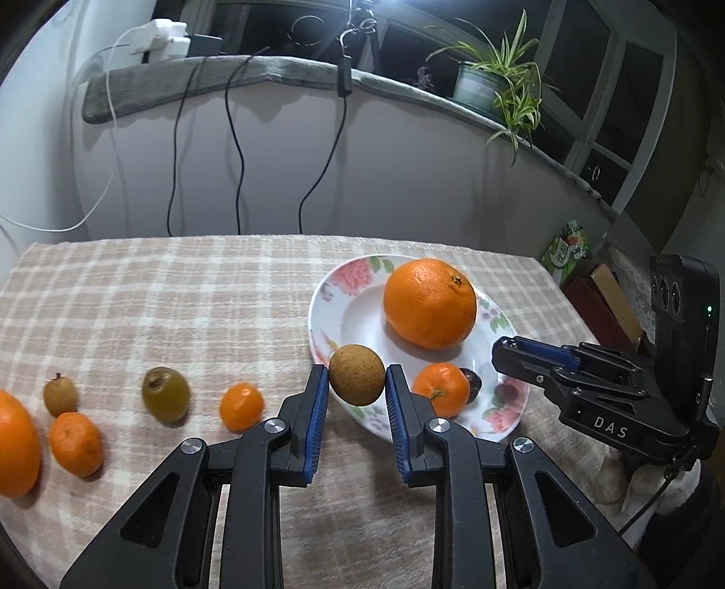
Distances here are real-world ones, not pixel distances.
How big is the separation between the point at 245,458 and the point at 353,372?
0.189 feet

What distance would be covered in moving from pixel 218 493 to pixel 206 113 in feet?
1.43

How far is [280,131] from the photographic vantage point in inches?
13.72

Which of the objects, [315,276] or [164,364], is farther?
[315,276]

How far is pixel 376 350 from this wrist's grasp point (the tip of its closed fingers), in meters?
0.07

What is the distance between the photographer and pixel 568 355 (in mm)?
144

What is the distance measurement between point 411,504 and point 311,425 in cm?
10.6

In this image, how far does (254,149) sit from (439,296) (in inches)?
14.04

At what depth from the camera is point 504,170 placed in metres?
0.49

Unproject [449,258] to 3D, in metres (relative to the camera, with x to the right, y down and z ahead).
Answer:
(0.120, -0.056, 0.345)

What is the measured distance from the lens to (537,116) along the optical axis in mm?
283

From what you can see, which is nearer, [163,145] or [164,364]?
[164,364]

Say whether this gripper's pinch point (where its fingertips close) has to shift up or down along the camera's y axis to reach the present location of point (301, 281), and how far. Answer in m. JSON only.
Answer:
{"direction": "up", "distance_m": 0.053}

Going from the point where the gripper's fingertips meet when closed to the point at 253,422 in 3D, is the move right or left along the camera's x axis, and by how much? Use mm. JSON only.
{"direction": "left", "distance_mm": 59}

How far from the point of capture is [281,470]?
62 millimetres

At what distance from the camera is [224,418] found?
5.21 inches

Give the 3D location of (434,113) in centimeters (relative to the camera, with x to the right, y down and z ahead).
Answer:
(13.0, -31.5, 37.7)

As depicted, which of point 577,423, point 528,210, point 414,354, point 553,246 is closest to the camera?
point 577,423

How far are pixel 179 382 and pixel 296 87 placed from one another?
0.39 meters

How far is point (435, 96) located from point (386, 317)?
0.39 m

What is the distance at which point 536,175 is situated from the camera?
20.32 inches

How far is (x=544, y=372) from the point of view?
0.448 feet

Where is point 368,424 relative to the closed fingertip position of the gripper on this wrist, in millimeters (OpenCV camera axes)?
(6, 28, 2)

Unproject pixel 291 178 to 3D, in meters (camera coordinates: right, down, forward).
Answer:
(-0.106, -0.200, 0.412)

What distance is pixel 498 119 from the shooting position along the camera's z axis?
426 mm

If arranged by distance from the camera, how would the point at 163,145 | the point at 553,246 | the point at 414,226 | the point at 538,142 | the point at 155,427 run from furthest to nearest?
the point at 538,142, the point at 553,246, the point at 414,226, the point at 163,145, the point at 155,427

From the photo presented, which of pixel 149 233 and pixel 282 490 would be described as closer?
pixel 282 490
